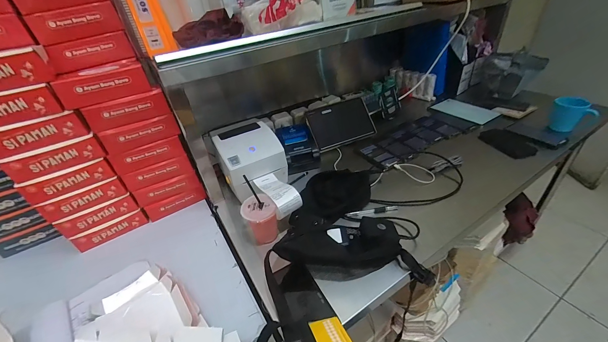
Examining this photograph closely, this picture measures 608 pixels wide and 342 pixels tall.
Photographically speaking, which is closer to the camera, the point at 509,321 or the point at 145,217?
the point at 145,217

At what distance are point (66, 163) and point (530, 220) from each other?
182.3 cm

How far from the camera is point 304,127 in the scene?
95.2 centimetres

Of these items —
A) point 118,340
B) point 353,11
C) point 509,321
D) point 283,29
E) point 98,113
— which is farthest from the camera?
point 509,321

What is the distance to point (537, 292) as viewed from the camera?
4.183ft

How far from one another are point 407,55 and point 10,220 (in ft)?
5.335

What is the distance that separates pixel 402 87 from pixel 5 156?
150.0cm

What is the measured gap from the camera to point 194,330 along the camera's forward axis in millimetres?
477

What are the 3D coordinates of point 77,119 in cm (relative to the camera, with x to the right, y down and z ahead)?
(-52.3, -11.8, 60.3)

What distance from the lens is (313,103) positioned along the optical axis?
1.201 m

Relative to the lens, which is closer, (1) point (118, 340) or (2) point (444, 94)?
(1) point (118, 340)

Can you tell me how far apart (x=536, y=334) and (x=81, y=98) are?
6.504ft

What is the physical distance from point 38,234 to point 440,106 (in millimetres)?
1696

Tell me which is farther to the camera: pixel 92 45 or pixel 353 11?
pixel 353 11

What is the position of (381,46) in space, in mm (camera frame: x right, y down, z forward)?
(414, -664, 1398)

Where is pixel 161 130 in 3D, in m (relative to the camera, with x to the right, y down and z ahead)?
(-0.378, -0.109, 0.695)

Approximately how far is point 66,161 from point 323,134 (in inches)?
30.63

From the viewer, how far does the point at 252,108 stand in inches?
49.28

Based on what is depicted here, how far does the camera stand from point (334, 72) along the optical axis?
61.67 inches

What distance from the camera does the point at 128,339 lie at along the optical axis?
0.485 metres

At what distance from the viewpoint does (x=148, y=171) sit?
2.402ft

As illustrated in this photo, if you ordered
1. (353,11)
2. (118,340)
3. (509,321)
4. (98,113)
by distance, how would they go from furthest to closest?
(509,321), (353,11), (98,113), (118,340)

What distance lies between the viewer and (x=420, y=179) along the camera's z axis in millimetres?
837
